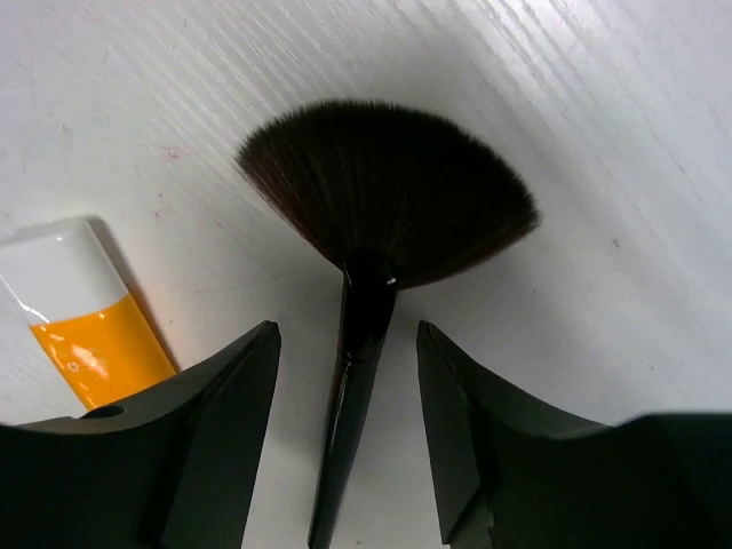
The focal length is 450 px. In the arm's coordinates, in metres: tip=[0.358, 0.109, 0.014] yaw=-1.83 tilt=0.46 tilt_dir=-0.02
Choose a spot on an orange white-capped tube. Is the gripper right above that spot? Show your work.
Orange white-capped tube: pixel (89, 326)
Spot straight below the gripper: (347, 331)
Error right in the picture ≈ -0.082 m
Error up in the picture ≈ 0.004 m
Picture right, in the arm's axes = (cos(yaw), sin(yaw)) = (cos(-1.83), sin(-1.83)) = (-0.256, -0.967)
Picture up, in the arm's axes = (-sin(yaw), cos(yaw)) = (0.967, -0.256)
Move = error right · picture right + error up · picture up = -0.082 · (-0.256, -0.967) + 0.004 · (0.967, -0.256) = (0.025, 0.078) m
Goal = tip + move = (0.358, 0.109) + (0.025, 0.078) = (0.383, 0.187) m
Length of the move = √(0.025² + 0.078²) = 0.082 m
Lined up (within 0.02 m)? 0.082 ≥ 0.02, so no
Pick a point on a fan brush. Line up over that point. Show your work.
Fan brush: pixel (400, 197)
Spot straight below the gripper: (347, 331)
Error right in the picture ≈ 0.017 m
Error up in the picture ≈ 0.050 m
Picture right, in the arm's axes = (cos(yaw), sin(yaw)) = (cos(-1.83), sin(-1.83)) = (-0.256, -0.967)
Picture up, in the arm's axes = (-sin(yaw), cos(yaw)) = (0.967, -0.256)
Move = error right · picture right + error up · picture up = 0.017 · (-0.256, -0.967) + 0.050 · (0.967, -0.256) = (0.044, -0.029) m
Goal = tip + move = (0.358, 0.109) + (0.044, -0.029) = (0.402, 0.080) m
Length of the move = √(0.044² + (-0.029)²) = 0.053 m
Lined up to begin with (within 0.02 m)? 0.053 ≥ 0.02, so no
